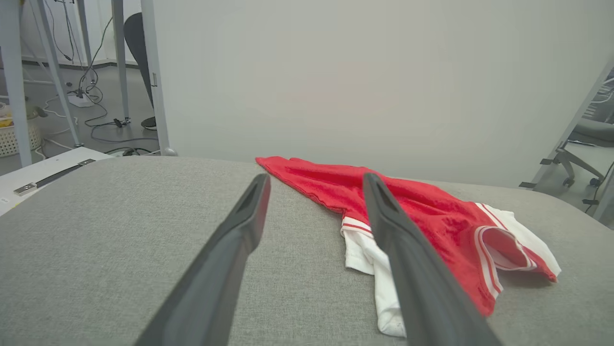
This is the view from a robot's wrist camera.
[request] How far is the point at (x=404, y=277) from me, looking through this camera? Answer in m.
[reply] 0.068
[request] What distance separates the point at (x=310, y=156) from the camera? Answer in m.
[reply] 0.666
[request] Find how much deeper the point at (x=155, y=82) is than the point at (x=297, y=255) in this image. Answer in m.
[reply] 0.307
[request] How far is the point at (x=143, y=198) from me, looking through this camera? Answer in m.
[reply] 0.301
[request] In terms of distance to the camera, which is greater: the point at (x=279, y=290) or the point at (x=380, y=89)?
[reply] point at (x=380, y=89)
